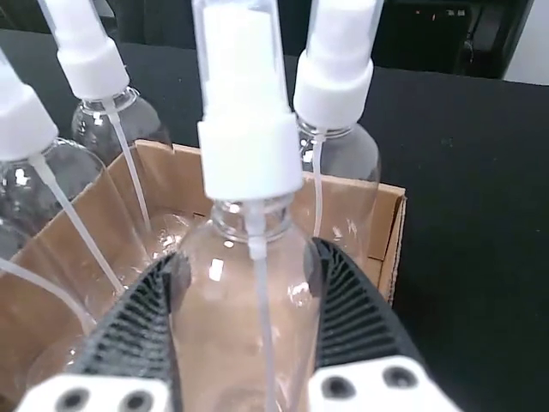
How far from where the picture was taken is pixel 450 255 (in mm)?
214

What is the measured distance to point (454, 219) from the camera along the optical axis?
0.23m

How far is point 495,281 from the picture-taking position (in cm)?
20.1

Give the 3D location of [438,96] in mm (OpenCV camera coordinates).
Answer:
(143, -88, 329)

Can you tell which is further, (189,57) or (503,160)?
(189,57)

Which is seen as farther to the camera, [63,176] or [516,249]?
[516,249]

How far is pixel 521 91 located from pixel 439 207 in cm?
16.6

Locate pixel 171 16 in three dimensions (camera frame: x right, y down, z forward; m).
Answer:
(-0.160, -0.299, 0.635)

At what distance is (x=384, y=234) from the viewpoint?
0.19 metres

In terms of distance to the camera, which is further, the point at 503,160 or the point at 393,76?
the point at 393,76

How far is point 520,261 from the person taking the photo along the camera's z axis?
20.9cm

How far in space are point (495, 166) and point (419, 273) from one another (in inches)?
4.29

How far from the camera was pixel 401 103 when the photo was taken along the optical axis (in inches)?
12.82

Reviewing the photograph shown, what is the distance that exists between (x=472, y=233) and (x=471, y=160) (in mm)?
67

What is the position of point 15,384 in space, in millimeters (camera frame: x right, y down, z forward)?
(-113, 82, 172)

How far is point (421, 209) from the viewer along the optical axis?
9.42 inches

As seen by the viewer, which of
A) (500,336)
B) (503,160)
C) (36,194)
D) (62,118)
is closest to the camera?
(36,194)

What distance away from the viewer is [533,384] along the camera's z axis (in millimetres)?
164

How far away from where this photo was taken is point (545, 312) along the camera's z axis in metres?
0.19

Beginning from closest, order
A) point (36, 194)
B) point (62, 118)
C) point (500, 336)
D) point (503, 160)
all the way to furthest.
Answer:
point (36, 194), point (500, 336), point (503, 160), point (62, 118)

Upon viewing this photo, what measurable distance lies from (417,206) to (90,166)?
0.608 feet

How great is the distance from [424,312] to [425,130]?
15.7 centimetres

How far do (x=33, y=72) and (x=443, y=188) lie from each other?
1.425 ft
